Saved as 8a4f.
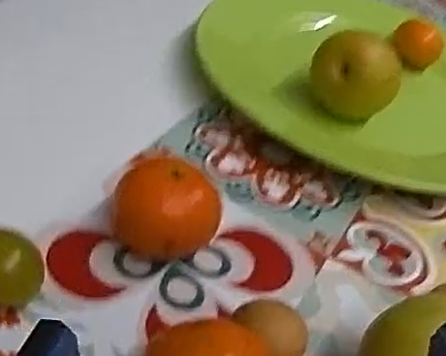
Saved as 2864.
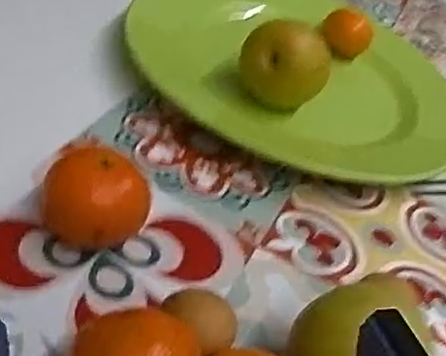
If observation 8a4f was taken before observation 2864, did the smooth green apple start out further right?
Yes
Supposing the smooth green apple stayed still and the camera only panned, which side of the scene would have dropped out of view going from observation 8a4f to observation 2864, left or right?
Left
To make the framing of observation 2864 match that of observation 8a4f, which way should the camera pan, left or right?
Left
